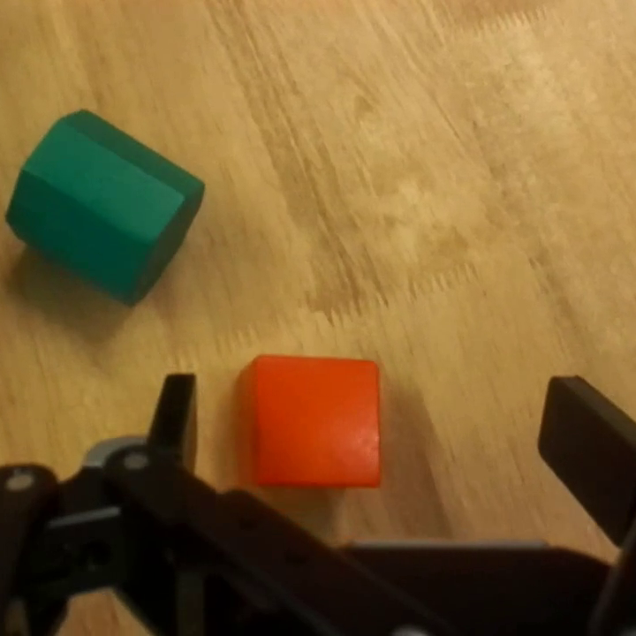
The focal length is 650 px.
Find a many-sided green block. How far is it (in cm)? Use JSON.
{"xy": [102, 204], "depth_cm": 15.6}
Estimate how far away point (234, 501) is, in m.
0.096
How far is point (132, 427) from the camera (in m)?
0.184
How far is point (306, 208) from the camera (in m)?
0.205
